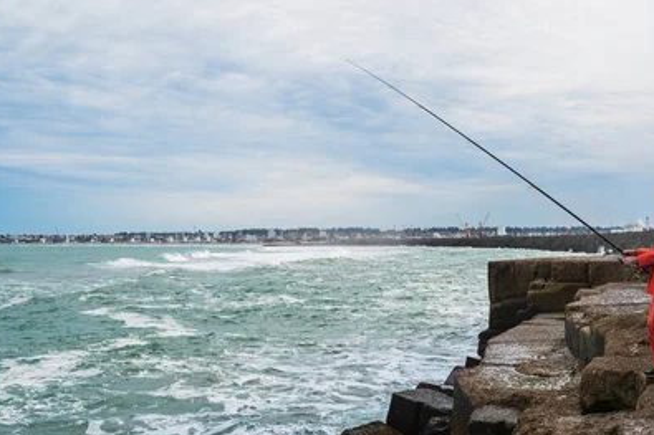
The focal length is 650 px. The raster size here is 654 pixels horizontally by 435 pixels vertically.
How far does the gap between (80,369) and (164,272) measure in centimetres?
2847

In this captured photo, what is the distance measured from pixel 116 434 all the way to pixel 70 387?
9.00ft

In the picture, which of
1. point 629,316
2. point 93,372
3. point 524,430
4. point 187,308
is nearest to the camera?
point 524,430

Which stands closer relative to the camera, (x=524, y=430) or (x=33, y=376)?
(x=524, y=430)

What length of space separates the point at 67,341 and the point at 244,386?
6400 millimetres

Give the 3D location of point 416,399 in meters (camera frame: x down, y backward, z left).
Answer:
(1.70, -6.00, -0.83)

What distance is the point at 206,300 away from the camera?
22586 millimetres

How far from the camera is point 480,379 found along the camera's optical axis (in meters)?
5.39

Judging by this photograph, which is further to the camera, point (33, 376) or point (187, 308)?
point (187, 308)

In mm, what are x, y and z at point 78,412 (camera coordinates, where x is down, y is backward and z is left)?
(2539, -8476, 3218)

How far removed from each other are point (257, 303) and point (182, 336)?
653cm

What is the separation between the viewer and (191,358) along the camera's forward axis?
39.6 feet

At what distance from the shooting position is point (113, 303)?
71.2ft

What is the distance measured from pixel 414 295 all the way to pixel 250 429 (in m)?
15.4

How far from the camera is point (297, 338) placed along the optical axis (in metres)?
13.9

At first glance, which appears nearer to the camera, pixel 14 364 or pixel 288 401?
pixel 288 401

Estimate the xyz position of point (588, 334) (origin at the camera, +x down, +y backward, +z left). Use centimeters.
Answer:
(107, -582, -238)

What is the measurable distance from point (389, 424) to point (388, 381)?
11.6ft

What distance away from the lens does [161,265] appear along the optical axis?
48.0 meters

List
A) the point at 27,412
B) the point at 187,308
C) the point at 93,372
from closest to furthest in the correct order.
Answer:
the point at 27,412 < the point at 93,372 < the point at 187,308

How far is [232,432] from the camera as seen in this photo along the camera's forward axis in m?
7.38

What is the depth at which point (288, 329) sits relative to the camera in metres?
15.1

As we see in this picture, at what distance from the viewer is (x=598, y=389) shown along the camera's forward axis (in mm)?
4093
